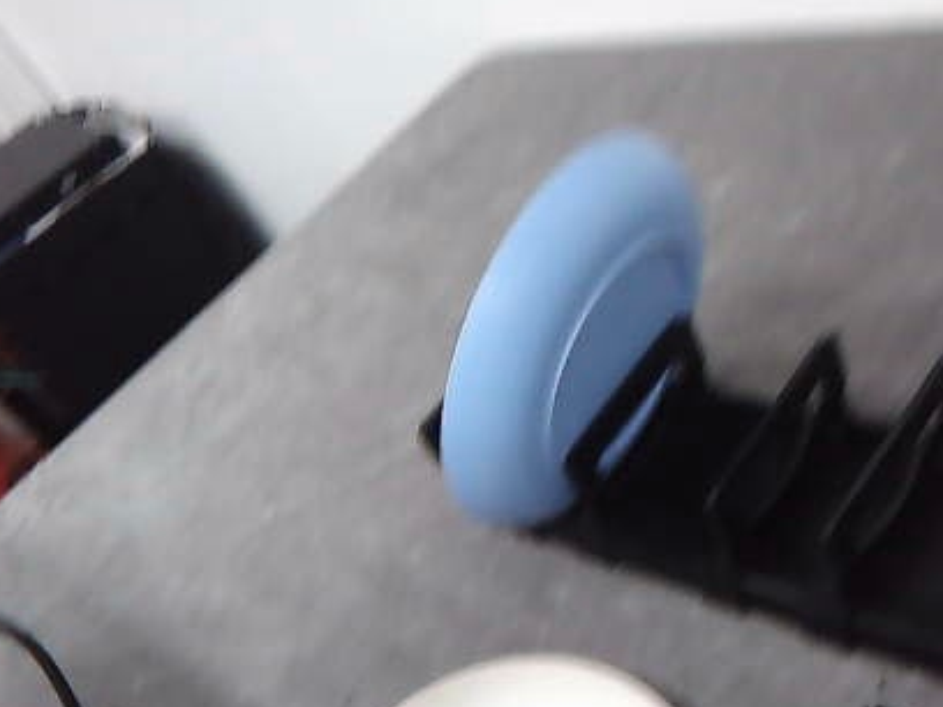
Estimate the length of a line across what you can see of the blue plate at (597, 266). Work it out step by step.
Actual size ≈ 17.9 cm
Edges: (458, 500), (670, 156)
Size in pixels = sqrt((670 - 458)^2 + (500 - 156)^2) = 404 px
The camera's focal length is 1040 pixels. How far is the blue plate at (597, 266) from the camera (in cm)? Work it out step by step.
Depth = focal length * actual size / size in pixels = 1040 * 17.9 / 404 = 46.1 cm
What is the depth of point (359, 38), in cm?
119.6
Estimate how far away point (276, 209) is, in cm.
169.6
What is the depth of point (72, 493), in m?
0.829
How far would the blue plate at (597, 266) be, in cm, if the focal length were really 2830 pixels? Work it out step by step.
Depth = focal length * actual size / size in pixels = 2830 * 17.9 / 404 = 125.4 cm
